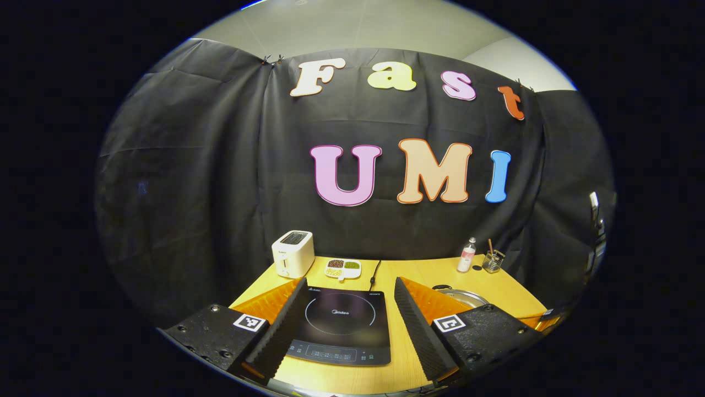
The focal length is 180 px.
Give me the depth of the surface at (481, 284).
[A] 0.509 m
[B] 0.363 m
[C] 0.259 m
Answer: [A] 0.509 m
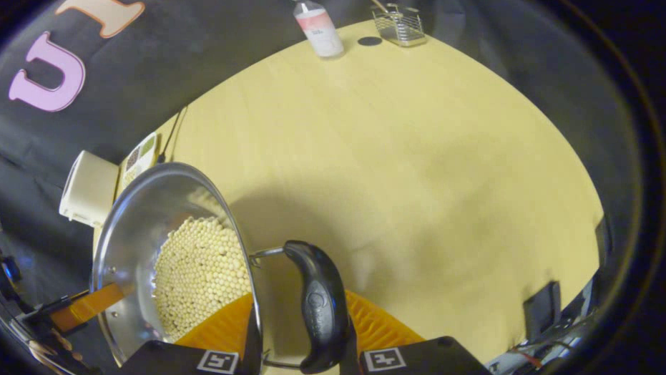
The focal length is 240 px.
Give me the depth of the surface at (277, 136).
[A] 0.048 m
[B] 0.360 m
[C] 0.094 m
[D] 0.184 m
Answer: [B] 0.360 m
